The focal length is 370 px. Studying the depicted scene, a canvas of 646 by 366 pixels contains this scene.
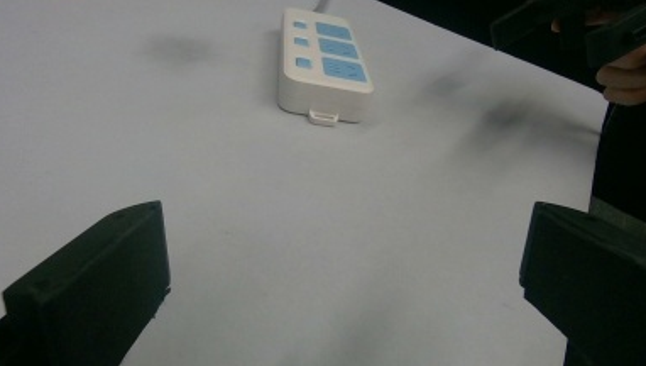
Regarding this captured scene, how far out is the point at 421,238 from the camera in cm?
21.9

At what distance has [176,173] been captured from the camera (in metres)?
0.21

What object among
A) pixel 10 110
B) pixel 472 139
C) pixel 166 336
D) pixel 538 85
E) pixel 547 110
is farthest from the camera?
pixel 538 85

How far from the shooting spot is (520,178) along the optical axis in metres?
0.29

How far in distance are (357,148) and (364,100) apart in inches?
1.55

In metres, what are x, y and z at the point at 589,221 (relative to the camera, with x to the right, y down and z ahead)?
(0.053, 0.008, 0.075)

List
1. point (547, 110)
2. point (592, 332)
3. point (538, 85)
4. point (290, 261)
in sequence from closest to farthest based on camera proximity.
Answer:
1. point (592, 332)
2. point (290, 261)
3. point (547, 110)
4. point (538, 85)

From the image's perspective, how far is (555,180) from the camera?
30.4cm

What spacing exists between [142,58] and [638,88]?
411mm

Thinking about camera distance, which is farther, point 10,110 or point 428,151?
point 428,151

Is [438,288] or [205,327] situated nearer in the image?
[205,327]

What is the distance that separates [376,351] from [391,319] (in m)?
0.02

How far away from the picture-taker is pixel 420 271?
200 mm

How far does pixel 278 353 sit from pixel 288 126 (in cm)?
16.7

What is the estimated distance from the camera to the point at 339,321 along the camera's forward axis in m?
0.17

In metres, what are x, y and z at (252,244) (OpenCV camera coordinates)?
(-0.036, 0.032, 0.187)

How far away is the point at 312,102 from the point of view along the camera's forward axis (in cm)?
28.0

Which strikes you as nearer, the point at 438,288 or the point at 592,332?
the point at 592,332

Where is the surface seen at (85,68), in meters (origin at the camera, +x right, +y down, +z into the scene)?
(-0.179, -0.086, 0.270)

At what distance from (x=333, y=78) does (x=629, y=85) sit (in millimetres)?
249

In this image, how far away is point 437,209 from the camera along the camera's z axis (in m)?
0.24

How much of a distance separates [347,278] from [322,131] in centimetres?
12.8

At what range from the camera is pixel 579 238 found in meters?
0.07
